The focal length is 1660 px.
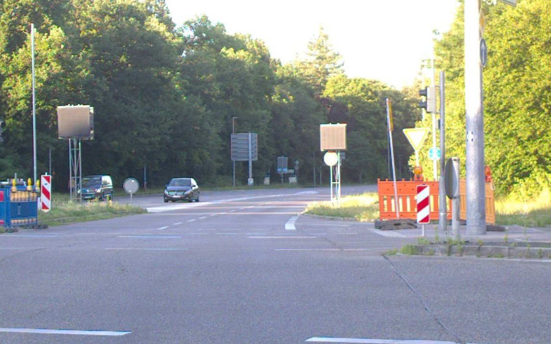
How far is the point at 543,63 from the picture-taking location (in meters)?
61.7

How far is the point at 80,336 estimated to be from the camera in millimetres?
13857

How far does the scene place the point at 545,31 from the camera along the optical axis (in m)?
60.8

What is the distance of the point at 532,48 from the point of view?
62.1m

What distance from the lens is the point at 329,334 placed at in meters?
13.8

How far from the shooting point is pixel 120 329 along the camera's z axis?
47.1 ft

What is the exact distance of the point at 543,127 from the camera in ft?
197

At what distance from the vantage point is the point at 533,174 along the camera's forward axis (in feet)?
212
